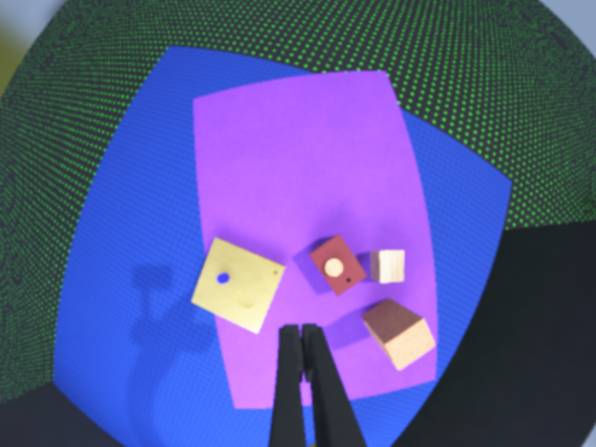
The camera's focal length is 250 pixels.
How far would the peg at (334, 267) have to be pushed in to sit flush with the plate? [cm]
0.9 centimeters.

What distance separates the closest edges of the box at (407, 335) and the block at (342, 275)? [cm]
6.1 centimeters.

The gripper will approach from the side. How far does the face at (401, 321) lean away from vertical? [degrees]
0 degrees.

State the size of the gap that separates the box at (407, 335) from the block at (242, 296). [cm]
14.4 centimeters.

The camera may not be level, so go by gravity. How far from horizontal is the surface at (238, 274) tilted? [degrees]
0 degrees.

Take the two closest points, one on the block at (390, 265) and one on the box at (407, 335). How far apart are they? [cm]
3.3 centimeters.

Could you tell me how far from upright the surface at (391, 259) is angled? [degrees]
90 degrees.

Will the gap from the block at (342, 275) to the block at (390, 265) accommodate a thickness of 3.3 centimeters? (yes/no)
No.

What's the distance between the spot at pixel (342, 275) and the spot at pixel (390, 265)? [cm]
7.3 centimeters.

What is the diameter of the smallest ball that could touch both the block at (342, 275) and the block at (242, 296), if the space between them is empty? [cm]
3.9 centimeters.

